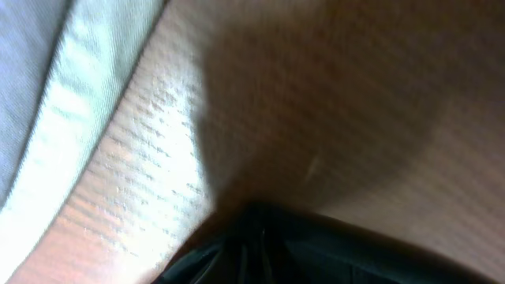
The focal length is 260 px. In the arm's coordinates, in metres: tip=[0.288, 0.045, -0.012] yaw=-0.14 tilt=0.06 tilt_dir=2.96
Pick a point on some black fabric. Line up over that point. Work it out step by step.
Black fabric: pixel (278, 248)
Where the gripper would land: (252, 229)
Gap right in the image ≈ 0.008 m
Gap up in the image ≈ 0.014 m, after correcting for the viewing angle (in raw pixels, the point is below the landing spot)
Image right, in the arm's axes = (cos(yaw), sin(yaw)) = (cos(-0.14), sin(-0.14)) = (0.990, -0.140)
Image up, in the arm's axes = (-sin(yaw), cos(yaw)) = (0.140, 0.990)
Move = gap right × image right + gap up × image up = 0.008 × (0.990, -0.140) + 0.014 × (0.140, 0.990) = (0.010, 0.013) m
New position = tip + move = (0.288, 0.045) + (0.010, 0.013) = (0.298, 0.058) m
Distance to move = √(0.010² + 0.013²) = 0.016 m
Lined up to begin with (within 0.02 m)? 0.016 < 0.02, so yes
